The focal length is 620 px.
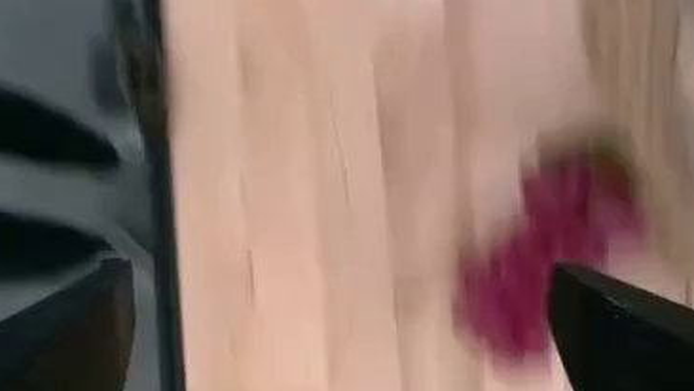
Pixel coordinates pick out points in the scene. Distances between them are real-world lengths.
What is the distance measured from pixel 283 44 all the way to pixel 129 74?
0.349 feet

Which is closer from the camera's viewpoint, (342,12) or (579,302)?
(579,302)

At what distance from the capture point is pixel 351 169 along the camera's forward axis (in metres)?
0.39

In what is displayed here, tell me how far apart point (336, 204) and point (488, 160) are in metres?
0.10

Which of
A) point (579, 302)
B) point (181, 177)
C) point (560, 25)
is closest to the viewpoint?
point (579, 302)

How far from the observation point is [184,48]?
1.392 feet

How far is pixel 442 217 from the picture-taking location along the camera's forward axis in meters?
0.38

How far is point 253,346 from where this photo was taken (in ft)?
1.36

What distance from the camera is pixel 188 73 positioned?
42.2cm

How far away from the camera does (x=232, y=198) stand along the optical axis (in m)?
0.41

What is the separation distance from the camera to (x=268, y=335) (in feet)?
1.34

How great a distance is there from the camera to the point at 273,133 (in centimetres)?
40.6

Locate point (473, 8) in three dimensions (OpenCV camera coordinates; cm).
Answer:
(7.4, -11.1, 37.2)

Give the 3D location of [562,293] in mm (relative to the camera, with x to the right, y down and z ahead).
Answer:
(36, 16, 107)

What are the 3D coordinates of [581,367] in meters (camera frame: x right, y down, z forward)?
(0.036, 0.027, 0.101)

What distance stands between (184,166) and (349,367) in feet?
0.57

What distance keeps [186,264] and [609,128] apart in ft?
0.92

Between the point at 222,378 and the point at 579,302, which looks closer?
the point at 579,302

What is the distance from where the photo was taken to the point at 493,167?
0.37 m

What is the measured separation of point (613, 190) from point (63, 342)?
0.31 metres

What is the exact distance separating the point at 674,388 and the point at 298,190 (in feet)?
1.08

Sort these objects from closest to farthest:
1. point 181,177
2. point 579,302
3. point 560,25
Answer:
point 579,302
point 560,25
point 181,177
